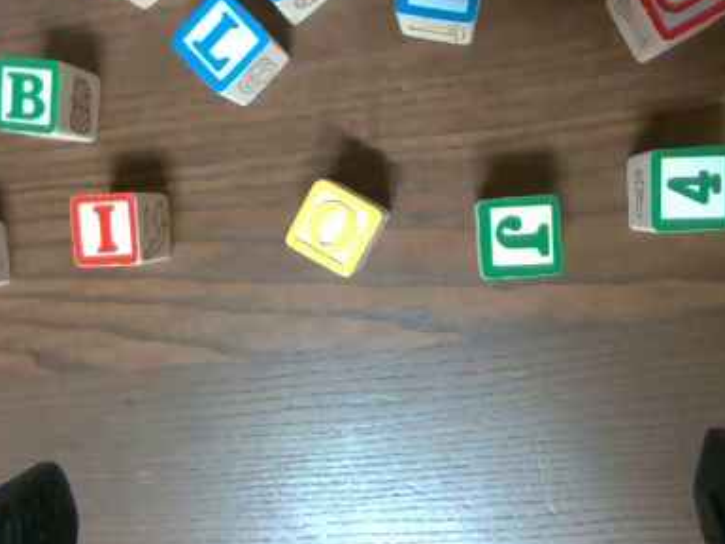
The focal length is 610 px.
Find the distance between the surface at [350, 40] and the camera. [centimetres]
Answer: 26.2
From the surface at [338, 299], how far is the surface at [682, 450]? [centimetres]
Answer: 16.2
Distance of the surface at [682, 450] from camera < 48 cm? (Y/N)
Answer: Y
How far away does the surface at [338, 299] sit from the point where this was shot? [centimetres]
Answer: 27.4
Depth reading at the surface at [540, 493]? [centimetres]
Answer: 26.9
